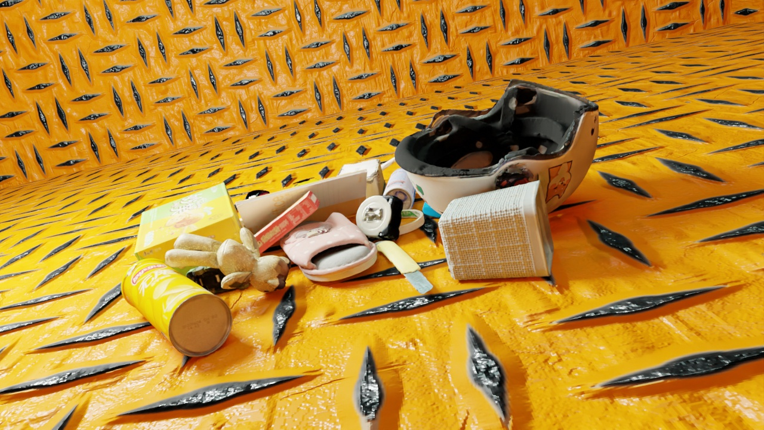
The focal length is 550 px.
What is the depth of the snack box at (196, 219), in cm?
92.1
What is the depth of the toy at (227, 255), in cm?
70.5
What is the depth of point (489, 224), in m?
0.58
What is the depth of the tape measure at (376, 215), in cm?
81.2
